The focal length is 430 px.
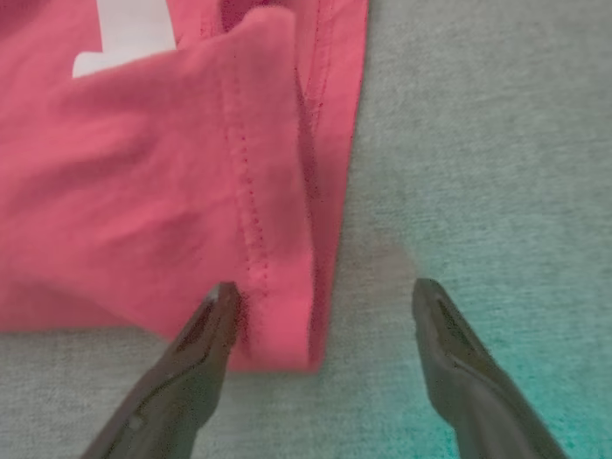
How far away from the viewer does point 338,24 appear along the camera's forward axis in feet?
0.476

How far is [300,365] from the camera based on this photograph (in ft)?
0.338

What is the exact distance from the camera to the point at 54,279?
0.115 metres

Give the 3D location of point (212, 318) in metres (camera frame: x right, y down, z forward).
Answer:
(-0.021, 0.020, 0.094)

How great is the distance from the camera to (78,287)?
0.376 feet

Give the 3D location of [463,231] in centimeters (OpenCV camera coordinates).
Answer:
(4.1, 0.1, 11.1)

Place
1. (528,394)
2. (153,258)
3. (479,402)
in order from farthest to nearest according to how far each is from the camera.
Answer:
1. (153,258)
2. (528,394)
3. (479,402)

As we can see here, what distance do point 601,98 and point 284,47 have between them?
90 millimetres

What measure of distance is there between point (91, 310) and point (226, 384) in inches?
1.73

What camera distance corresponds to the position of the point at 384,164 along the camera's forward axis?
123 millimetres

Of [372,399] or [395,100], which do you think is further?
[395,100]

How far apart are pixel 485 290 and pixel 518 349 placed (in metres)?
0.016

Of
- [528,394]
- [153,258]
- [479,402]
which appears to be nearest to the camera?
[479,402]

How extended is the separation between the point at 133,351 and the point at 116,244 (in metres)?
0.030

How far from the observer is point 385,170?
123 mm

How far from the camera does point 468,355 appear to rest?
0.080 metres

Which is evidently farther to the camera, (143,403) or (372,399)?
(372,399)

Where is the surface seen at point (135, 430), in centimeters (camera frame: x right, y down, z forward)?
(-2.7, 3.2, 6.7)

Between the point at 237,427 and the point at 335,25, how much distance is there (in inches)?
4.94

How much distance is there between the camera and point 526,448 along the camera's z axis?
6.0 centimetres

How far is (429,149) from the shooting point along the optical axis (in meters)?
0.123

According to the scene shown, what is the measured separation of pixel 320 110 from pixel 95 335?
0.092m

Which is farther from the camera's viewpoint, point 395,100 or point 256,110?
point 395,100
